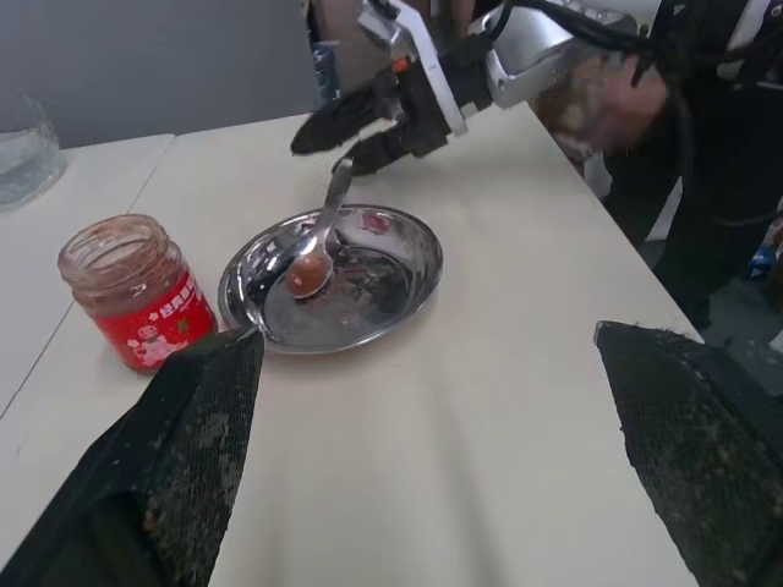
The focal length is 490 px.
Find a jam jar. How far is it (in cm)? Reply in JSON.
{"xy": [129, 275], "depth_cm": 24.1}
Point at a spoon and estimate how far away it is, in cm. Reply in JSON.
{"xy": [308, 274], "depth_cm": 31.1}
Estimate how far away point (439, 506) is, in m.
0.204
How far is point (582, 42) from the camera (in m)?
0.280
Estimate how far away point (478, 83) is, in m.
0.306
